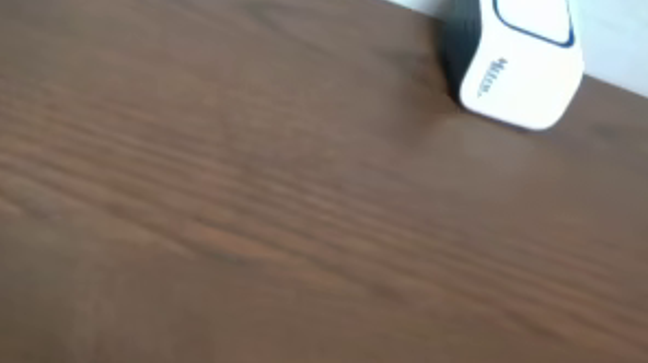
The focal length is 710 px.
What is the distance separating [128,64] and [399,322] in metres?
0.210

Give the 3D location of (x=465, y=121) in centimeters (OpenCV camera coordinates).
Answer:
(10.2, -4.3, 51.2)

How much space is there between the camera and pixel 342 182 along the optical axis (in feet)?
1.312

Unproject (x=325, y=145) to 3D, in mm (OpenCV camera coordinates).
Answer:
(1, -21, 421)

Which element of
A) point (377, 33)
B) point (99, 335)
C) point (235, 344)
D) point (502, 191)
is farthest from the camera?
point (377, 33)

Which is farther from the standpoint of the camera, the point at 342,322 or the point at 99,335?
the point at 342,322

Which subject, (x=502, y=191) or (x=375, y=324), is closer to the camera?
(x=375, y=324)

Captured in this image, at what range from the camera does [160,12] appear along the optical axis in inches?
18.20

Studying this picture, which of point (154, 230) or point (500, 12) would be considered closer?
point (154, 230)

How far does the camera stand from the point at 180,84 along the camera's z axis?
0.410 m

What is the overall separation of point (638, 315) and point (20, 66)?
1.222 ft

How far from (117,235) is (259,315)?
71 mm

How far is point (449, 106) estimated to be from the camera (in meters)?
0.521

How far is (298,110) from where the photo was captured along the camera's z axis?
0.438 metres

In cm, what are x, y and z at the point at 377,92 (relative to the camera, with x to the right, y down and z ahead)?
(3.7, -6.1, 49.3)

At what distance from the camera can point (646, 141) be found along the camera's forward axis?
0.617 meters

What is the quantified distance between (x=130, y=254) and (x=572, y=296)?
0.819 ft

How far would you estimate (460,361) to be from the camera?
0.333 metres

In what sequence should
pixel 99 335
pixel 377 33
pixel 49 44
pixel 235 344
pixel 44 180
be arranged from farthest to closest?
pixel 377 33, pixel 49 44, pixel 44 180, pixel 235 344, pixel 99 335

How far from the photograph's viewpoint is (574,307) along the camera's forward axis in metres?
0.397

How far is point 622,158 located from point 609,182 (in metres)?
0.054

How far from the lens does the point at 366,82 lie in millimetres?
499

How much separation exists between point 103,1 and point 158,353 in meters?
0.256
